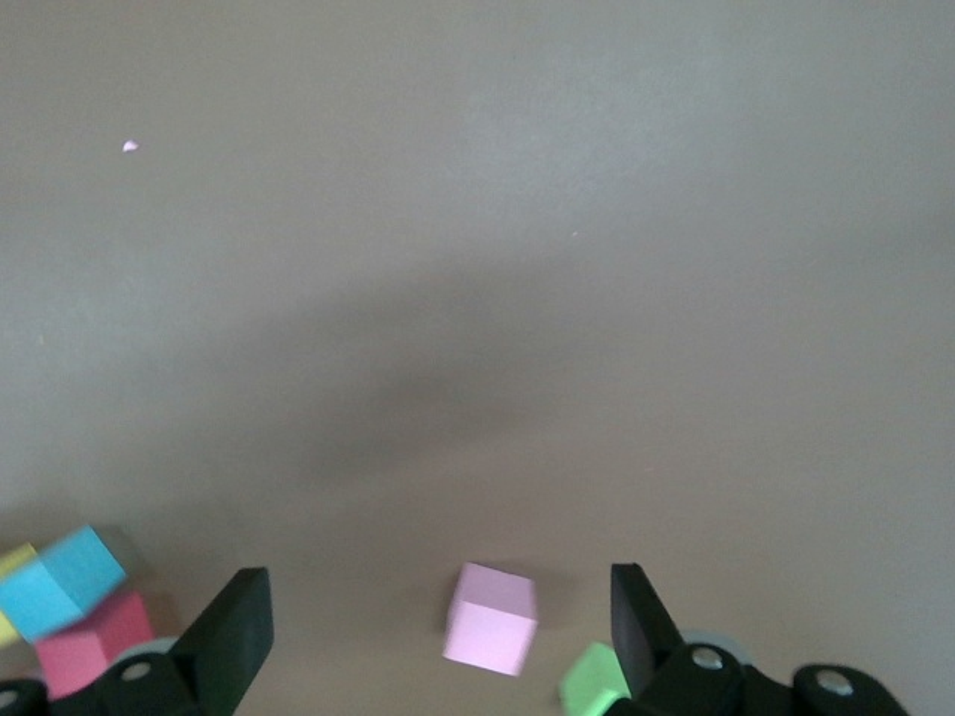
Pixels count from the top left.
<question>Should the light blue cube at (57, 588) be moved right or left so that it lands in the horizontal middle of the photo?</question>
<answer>Right</answer>
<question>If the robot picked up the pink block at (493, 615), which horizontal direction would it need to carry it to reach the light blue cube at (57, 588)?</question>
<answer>Left</answer>
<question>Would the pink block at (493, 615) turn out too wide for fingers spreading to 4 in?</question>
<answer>Nope</answer>
